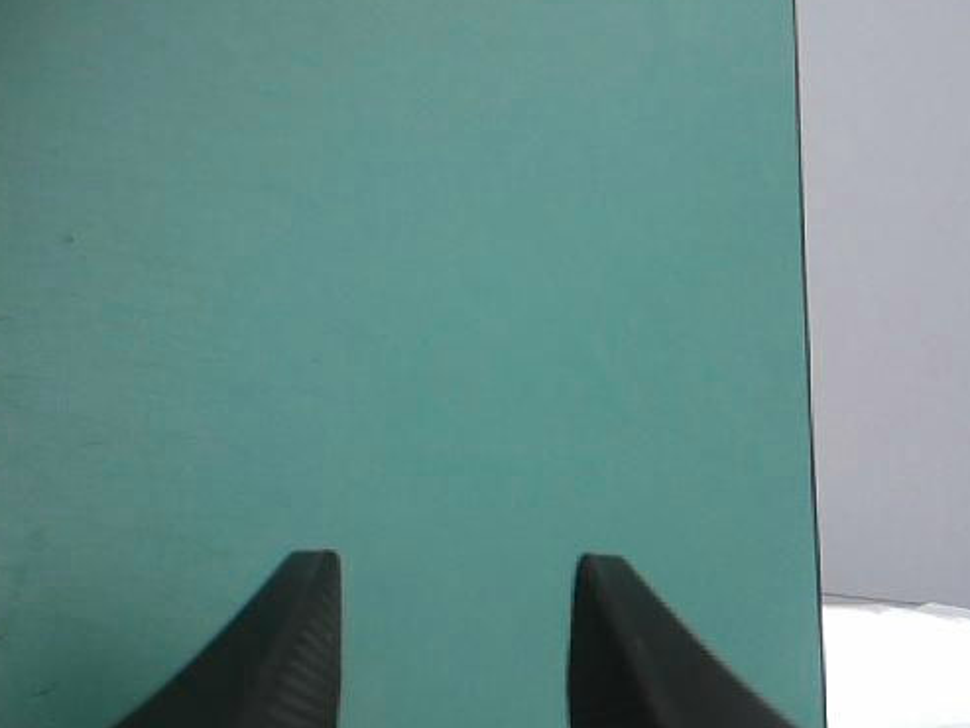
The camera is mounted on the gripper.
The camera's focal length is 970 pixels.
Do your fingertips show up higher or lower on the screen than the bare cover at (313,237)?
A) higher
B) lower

B) lower

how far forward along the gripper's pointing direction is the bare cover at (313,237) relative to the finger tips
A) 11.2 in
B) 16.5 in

A) 11.2 in

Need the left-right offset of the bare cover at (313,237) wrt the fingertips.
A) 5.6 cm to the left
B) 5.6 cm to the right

A) 5.6 cm to the left

